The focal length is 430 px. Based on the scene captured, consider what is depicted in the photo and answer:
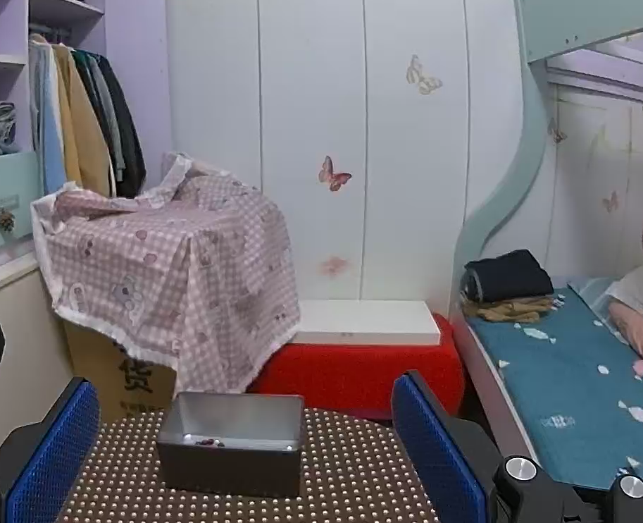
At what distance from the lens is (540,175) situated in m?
1.59

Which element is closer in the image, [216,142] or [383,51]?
[383,51]

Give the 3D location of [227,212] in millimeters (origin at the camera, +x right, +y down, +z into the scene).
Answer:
(-263, -139, 1202)

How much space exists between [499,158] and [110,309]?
1.47 metres

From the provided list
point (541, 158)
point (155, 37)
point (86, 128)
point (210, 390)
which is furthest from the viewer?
point (541, 158)

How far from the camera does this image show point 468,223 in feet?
5.41

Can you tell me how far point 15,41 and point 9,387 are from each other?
3.293 ft

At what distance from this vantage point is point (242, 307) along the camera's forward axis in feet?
3.93

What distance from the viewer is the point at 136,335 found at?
3.101 ft

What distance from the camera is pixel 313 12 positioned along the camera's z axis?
1.46 meters

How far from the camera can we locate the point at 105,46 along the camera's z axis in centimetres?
141.0

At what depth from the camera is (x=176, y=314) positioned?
96.9cm

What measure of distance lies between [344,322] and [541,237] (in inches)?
35.82

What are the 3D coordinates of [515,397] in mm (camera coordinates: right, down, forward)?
(534, 353, 1048)

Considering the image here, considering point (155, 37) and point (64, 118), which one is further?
point (155, 37)

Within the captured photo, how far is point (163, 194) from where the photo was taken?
4.858 feet

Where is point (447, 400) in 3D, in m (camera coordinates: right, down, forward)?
(0.473, 0.495, 1.489)

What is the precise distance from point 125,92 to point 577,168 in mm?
1847

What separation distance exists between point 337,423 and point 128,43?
1.57 m

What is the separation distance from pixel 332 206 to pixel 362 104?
407mm

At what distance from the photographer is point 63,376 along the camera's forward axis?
106.3 cm

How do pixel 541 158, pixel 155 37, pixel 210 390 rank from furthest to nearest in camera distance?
1. pixel 541 158
2. pixel 155 37
3. pixel 210 390

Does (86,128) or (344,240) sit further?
(344,240)
